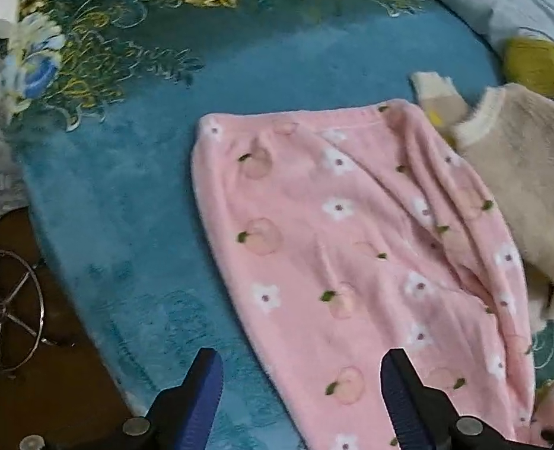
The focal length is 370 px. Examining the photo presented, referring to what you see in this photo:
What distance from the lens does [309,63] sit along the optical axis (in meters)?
0.489

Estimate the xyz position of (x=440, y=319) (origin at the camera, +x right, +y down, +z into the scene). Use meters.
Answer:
(0.191, 0.108, 0.385)

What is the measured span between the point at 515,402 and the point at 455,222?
10.29 inches

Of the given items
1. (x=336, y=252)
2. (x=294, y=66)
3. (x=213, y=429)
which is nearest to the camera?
(x=213, y=429)

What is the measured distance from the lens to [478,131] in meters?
0.438

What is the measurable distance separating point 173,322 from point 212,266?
73mm

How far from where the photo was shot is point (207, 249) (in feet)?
1.286

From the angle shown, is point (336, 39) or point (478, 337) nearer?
point (478, 337)

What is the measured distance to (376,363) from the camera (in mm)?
380

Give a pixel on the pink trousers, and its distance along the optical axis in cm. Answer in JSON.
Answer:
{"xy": [349, 271], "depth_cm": 39.5}

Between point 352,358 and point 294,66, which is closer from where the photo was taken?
point 352,358

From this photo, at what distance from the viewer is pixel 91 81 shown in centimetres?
43.0

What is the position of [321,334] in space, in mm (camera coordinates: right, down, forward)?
(48, 119, 381)

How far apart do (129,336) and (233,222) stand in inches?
6.50

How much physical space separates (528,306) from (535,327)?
36mm

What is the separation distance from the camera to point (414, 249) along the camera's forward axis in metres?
0.409

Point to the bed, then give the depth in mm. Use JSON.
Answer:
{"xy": [111, 188], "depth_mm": 394}

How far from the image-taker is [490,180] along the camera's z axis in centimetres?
39.9

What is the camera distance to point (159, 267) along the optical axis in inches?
14.86

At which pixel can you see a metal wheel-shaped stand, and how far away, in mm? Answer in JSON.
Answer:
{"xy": [3, 310], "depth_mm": 628}

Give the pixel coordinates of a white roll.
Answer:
(5, 2)
